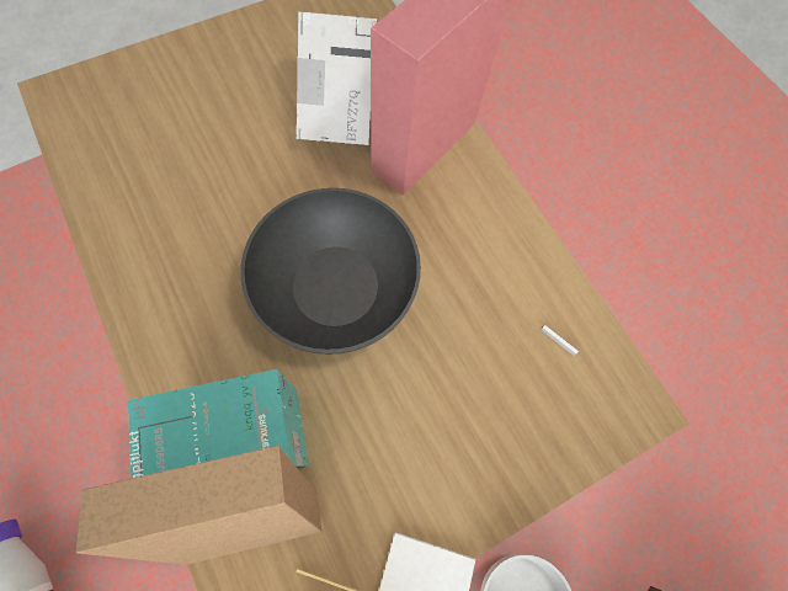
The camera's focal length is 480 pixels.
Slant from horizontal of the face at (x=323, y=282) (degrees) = 0
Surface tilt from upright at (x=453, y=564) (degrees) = 90
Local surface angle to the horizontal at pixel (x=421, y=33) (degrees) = 0
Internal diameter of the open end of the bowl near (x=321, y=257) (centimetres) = 14.7
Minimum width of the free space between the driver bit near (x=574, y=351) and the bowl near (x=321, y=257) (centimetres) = 12.9
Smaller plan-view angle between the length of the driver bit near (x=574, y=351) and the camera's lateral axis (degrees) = 41
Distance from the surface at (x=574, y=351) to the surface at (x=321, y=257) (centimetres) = 25.3
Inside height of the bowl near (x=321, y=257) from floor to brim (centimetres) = 4.8
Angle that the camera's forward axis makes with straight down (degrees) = 20
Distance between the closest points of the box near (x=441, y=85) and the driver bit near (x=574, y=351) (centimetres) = 19.1
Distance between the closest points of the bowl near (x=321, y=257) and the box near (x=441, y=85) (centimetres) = 4.3
